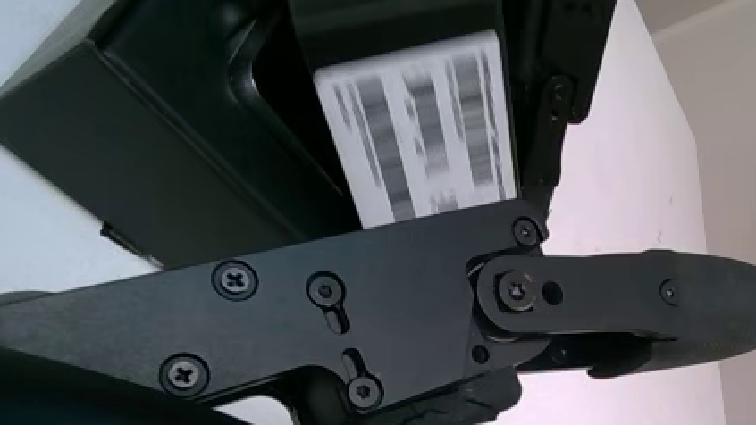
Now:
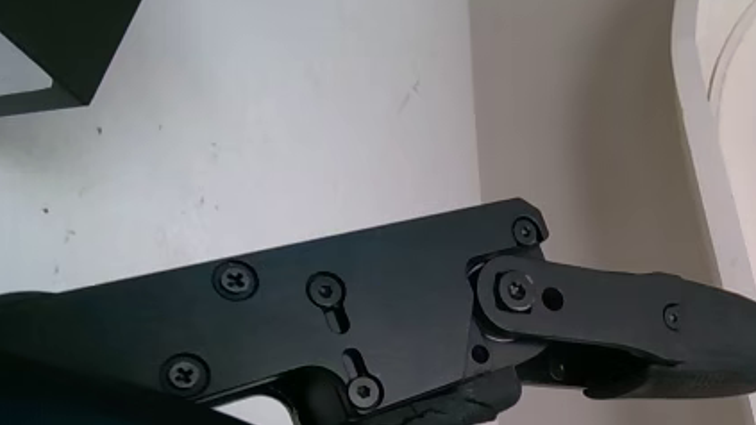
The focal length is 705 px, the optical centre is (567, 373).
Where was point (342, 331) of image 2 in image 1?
on the gripper
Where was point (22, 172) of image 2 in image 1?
hidden
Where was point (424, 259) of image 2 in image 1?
on the gripper
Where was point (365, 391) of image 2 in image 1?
on the gripper
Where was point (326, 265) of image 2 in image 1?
on the gripper
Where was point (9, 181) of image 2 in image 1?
hidden
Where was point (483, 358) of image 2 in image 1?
on the gripper
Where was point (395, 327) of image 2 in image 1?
on the gripper
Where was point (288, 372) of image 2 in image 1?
on the gripper
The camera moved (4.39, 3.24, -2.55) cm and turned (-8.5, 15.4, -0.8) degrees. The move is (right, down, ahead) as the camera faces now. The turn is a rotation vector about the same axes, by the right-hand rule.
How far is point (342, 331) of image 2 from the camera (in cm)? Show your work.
In image 1: it moves with the camera, so can't triangulate
Estimated depth: about 7.6 cm
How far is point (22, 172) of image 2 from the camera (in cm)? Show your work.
In image 1: hidden, so can't triangulate
Estimated depth: about 23.3 cm
